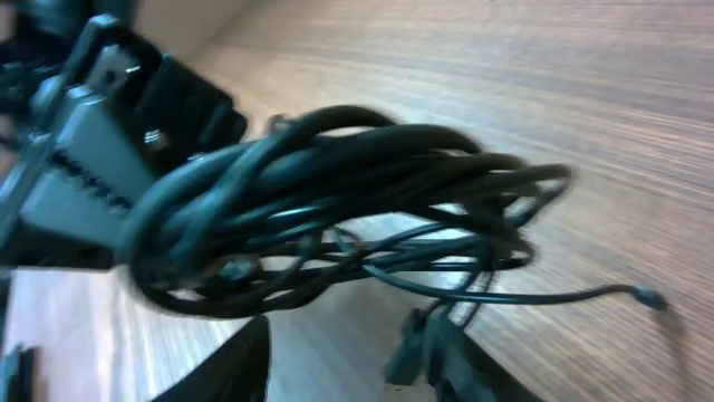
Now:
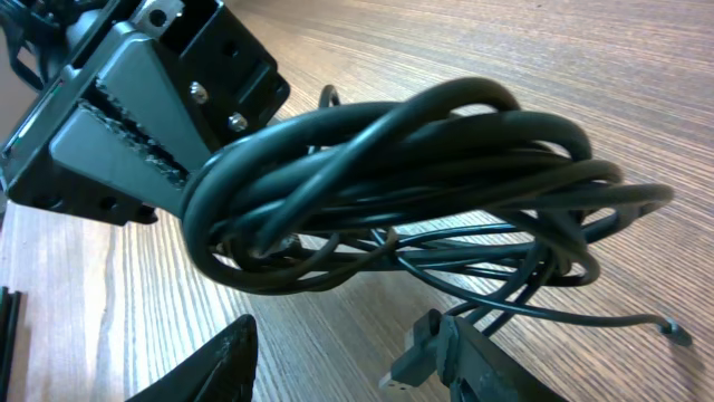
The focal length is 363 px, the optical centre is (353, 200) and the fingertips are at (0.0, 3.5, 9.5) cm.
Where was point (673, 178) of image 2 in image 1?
[635, 149]
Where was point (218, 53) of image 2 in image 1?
[172, 99]
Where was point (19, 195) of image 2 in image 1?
[3, 257]
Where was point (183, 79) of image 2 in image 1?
[137, 131]
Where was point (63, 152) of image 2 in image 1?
[33, 215]
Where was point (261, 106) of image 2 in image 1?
[222, 142]
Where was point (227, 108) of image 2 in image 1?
[187, 150]
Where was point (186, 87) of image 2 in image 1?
[141, 138]
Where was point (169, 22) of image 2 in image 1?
[121, 80]
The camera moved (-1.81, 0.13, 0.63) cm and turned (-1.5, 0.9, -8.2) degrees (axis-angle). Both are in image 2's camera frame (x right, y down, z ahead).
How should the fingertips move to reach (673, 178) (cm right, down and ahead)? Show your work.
Match in image 1: (635, 149)
Lens distortion: small
Corrected for the turn = (635, 149) rotated by (1.5, -0.9, 8.2) degrees = (632, 180)
Disparity in x = 632 - 673 = -41 px
Pixels from centre = 632 - 353 = 279 px
Depth = (focal length * move right - pixels from centre * move ahead) / disparity = (363 * (-1.81) - 279 * 0.63) / (-41) = (-657.03 - 175.77) / (-41) = -832.8 / (-41) = 20.3 cm
Right of the camera ~ 18.1 cm
Down from the camera ~ -1.2 cm
From the fingertips = (right, down, depth) - fingertips = (18.1, -1.2, 20.3) - (0.0, 3.5, 9.5) = (18.1, -4.7, 10.8) cm
Is that point where the fingertips would close? no
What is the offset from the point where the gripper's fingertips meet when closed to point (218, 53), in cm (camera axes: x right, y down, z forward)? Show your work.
Match in image 1: (172, 99)
Lens distortion: small
Corrected for the turn = (172, 99) rotated by (1.5, -0.9, 8.2) degrees = (181, 62)
Disparity in x = 181 - 218 = -37 px
Pixels from centre = 181 - 353 = -172 px
Depth = (focal length * move right - pixels from centre * move ahead) / disparity = (363 * (-1.81) - (-172) * 0.63) / (-37) = (-657.03 - (-108.36)) / (-37) = -548.67 / (-37) = 14.8 cm
Right of the camera = (x - centre x) * depth / focal length = (218 - 353) * 14.8 / 363 = -5.5 cm
Down from the camera = (y - centre y) * depth / focal length = (53 - 200) * 14.8 / 363 = -6.0 cm
From the fingertips = (right, down, depth) - fingertips = (-5.5, -6.0, 14.8) - (0.0, 3.5, 9.5) = (-5.5, -9.5, 5.3) cm
Is that point where the fingertips would close? no
